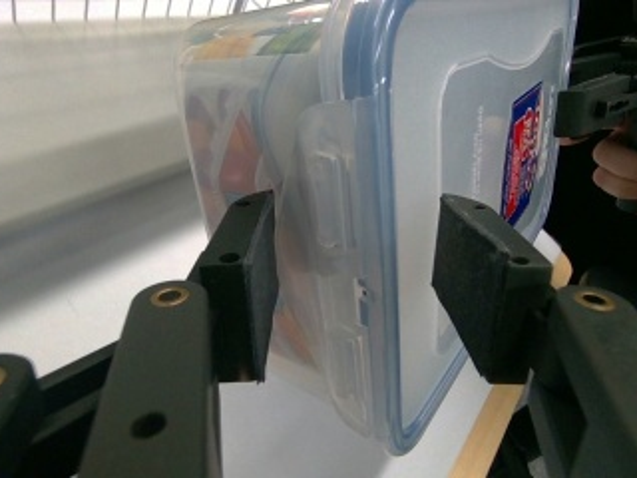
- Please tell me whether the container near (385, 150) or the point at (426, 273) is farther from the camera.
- the point at (426, 273)
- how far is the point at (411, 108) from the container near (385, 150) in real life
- 0.021 metres
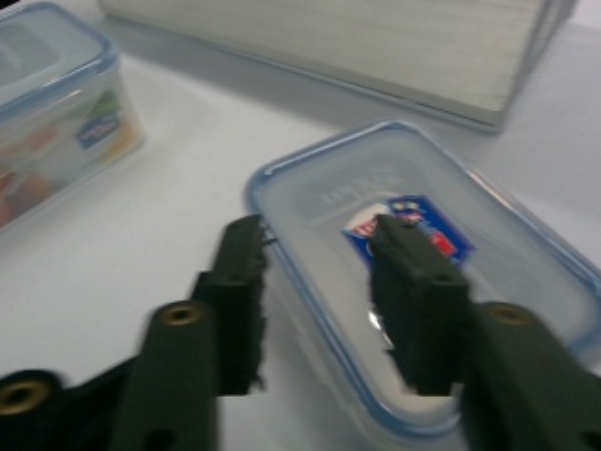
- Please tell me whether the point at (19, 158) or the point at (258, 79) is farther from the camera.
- the point at (258, 79)
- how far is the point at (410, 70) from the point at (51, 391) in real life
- 0.278 metres
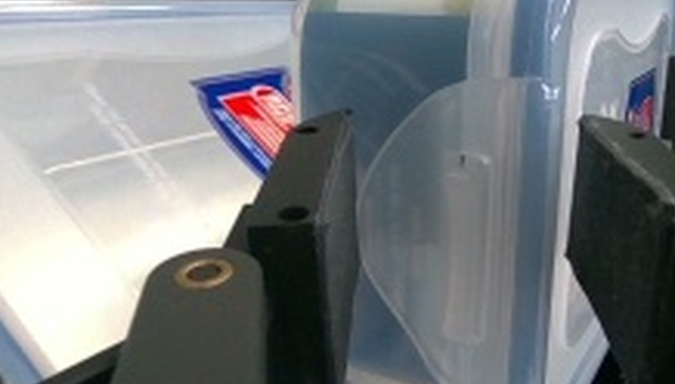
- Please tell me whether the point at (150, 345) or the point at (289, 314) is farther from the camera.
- the point at (289, 314)
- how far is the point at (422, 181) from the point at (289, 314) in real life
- 0.055 metres
